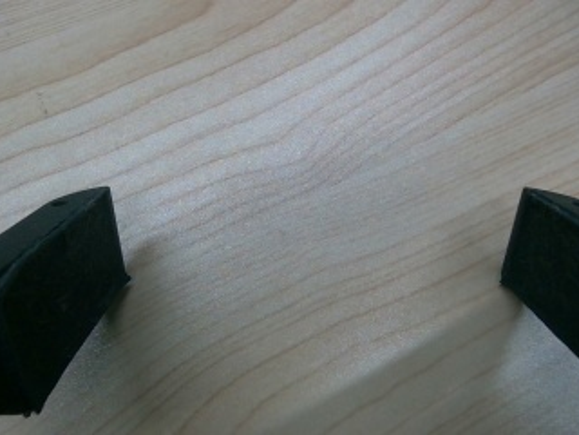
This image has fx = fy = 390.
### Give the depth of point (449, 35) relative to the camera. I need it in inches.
5.4 in.

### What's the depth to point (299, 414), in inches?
3.7 in.

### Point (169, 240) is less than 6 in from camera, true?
Yes.

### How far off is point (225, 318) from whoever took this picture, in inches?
4.0 in.

